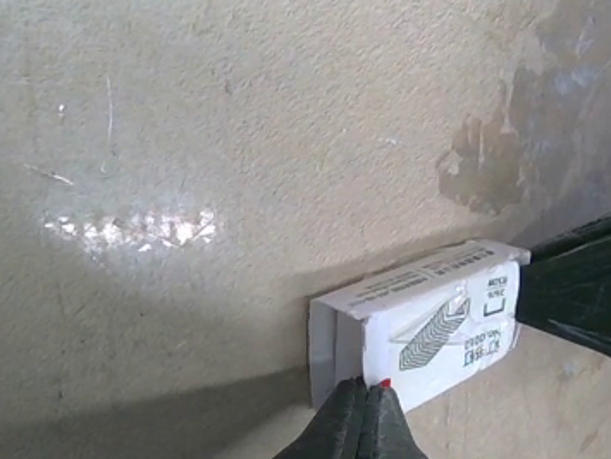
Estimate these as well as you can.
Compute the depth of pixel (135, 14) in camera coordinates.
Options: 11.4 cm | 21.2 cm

11.4 cm

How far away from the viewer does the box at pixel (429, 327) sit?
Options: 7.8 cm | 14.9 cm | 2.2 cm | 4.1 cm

14.9 cm

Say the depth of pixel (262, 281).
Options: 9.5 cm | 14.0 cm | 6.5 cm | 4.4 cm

14.0 cm

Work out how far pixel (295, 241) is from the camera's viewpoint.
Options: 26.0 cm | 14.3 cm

14.3 cm

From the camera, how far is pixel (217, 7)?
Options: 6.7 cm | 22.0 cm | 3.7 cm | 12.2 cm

12.2 cm

